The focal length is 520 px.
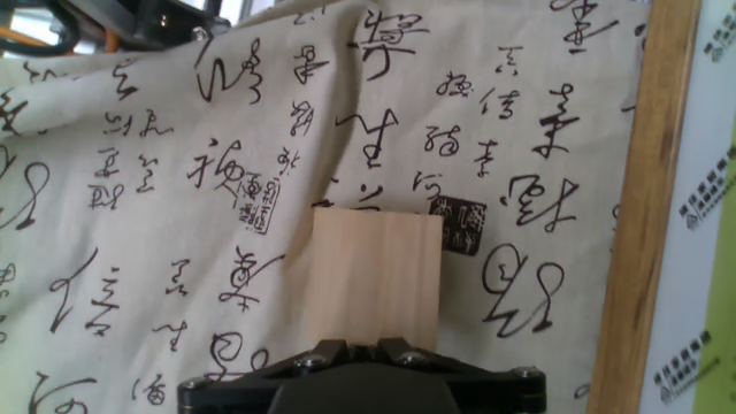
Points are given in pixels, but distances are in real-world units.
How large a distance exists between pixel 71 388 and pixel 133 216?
101 millimetres

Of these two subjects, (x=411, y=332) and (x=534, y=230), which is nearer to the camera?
(x=411, y=332)

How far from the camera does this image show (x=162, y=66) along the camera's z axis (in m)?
0.289

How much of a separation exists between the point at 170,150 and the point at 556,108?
0.221 m

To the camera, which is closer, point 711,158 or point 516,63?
point 711,158

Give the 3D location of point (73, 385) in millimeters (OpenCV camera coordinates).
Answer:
(-167, 102, 292)

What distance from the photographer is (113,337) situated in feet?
0.958

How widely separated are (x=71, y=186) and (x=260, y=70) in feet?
0.415

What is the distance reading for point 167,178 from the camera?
0.976 feet

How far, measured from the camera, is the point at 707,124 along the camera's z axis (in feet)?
0.812

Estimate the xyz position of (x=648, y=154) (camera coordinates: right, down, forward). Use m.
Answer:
(0.148, -0.026, 0.278)

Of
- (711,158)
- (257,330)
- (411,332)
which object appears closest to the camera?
(411,332)

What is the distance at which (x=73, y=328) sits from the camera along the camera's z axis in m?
0.293

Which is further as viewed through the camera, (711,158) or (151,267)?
(151,267)

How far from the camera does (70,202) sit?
298 mm

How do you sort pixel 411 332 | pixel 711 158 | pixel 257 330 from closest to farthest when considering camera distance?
pixel 411 332
pixel 711 158
pixel 257 330

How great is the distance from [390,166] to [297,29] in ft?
0.306

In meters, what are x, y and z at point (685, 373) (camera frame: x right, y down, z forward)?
(0.140, 0.076, 0.232)

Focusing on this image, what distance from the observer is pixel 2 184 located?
298mm

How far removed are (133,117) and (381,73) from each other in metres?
0.144

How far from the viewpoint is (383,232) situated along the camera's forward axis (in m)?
0.215

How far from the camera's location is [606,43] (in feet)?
0.975

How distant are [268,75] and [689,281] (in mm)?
238
